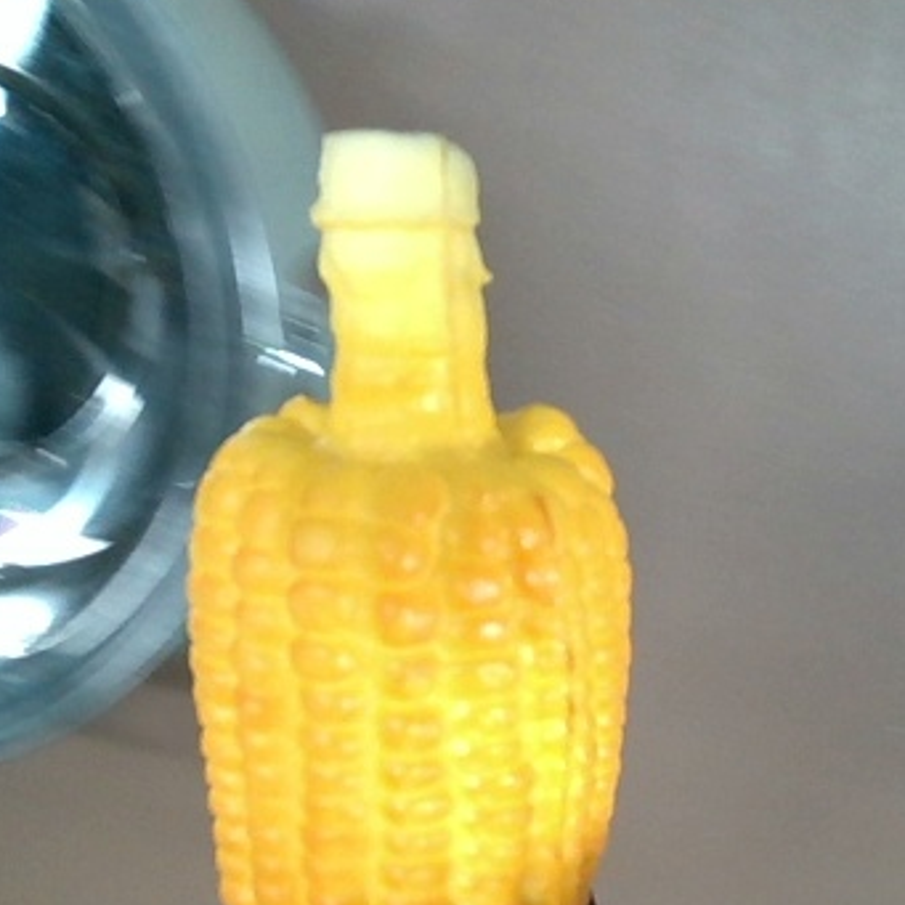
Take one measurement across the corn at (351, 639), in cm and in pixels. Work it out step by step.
Physical span ≈ 4.9 cm
Edges: (192, 639), (630, 639)
Span in pixels = 630 − 192 = 438 px
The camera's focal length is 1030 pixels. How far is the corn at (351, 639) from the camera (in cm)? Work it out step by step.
Depth = focal length × physical span ÷ span in pixels = 1030 × 4.9 ÷ 438 = 11.5 cm
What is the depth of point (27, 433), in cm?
34.0
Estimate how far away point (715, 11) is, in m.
0.326
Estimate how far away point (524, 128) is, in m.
0.338
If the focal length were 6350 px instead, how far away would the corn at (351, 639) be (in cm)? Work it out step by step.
Depth = focal length × physical span ÷ span in pixels = 6350 × 4.9 ÷ 438 = 71.0 cm
